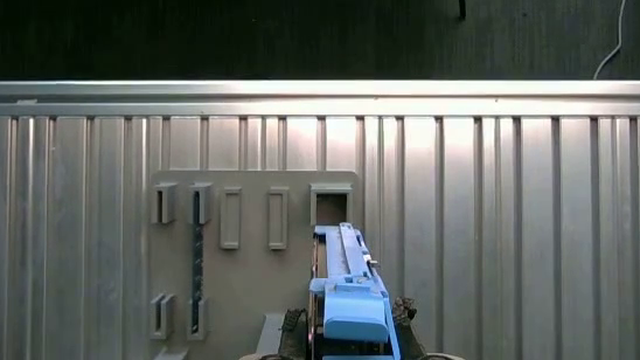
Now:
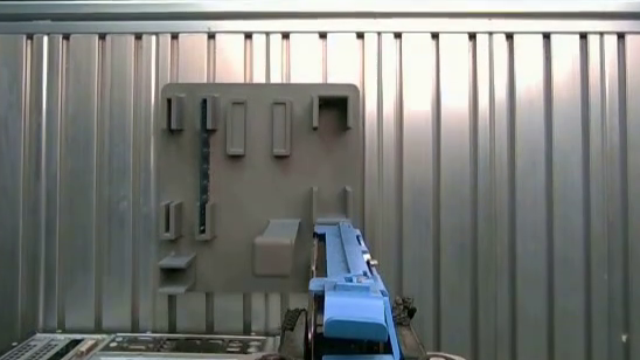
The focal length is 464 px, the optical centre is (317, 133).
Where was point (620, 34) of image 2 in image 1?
[632, 117]
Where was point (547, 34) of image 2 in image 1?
[556, 117]
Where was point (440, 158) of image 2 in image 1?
[444, 247]
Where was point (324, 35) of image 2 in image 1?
[322, 118]
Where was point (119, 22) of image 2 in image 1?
[108, 104]
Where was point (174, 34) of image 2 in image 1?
[166, 116]
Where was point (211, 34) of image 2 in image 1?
[205, 117]
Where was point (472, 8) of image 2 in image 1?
[477, 90]
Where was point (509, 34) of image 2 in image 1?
[517, 117]
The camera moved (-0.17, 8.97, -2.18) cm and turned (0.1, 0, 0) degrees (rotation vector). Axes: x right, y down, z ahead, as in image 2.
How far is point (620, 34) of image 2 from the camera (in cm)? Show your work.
In image 1: (632, 117)
Lens distortion: small
With the camera's turn undone = (632, 117) rotated by (-0.1, 0, 0) degrees = (632, 118)
Parallax in y = 118 - 34 = 84 px
Pixels from centre = 118 - 133 = -15 px
Depth = (focal length · move down - pixels from centre · move ahead) / parallax = (464 · 8.97 - (-15) · (-2.18)) / 84 = (4162.08 - 32.7) / 84 = 4129.38 / 84 = 49.2 cm
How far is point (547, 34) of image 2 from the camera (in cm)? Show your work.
In image 1: (556, 117)
Lens distortion: small
With the camera's turn undone = (556, 117) rotated by (-0.1, 0, 0) degrees = (556, 118)
Parallax in y = 118 - 34 = 84 px
Pixels from centre = 118 - 133 = -15 px
Depth = (focal length · move down - pixels from centre · move ahead) / parallax = (464 · 8.97 - (-15) · (-2.18)) / 84 = (4162.08 - 32.7) / 84 = 4129.38 / 84 = 49.2 cm
